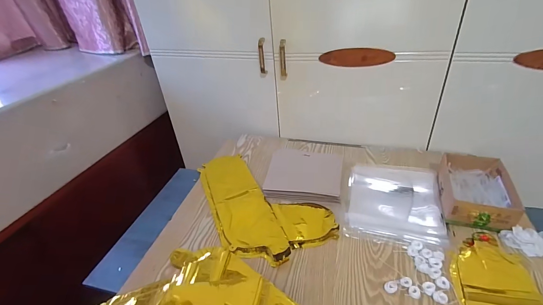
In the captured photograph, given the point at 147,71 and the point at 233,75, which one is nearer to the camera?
the point at 233,75

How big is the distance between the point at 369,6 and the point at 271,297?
2.274 feet

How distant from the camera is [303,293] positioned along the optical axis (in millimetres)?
534

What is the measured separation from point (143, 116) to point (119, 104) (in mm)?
128

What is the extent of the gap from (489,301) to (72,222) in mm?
1333

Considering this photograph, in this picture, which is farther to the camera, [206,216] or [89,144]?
[89,144]

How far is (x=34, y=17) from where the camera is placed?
1.280 m

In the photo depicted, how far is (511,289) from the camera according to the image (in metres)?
0.510

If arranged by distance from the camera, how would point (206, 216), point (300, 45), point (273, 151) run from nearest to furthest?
point (206, 216) → point (300, 45) → point (273, 151)

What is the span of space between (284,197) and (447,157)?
1.426 ft

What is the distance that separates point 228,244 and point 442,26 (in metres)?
0.725

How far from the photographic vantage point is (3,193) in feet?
2.734

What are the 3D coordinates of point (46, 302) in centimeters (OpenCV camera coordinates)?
(-85.8, 57.4, 109.3)

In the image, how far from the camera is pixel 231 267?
0.574m

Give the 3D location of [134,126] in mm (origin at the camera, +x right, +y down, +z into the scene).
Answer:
(-592, -111, 1235)

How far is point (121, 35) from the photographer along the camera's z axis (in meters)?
1.187

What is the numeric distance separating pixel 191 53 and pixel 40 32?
0.824 m

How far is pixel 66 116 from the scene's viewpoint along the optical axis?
96.2 cm

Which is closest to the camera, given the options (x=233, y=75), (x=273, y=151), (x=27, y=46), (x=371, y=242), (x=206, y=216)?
(x=371, y=242)

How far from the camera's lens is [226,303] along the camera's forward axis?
0.490 metres

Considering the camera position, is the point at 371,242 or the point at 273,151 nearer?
the point at 371,242

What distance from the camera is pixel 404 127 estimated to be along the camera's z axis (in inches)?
34.88

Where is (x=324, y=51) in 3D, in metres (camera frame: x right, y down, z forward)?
(0.147, -0.282, 0.795)
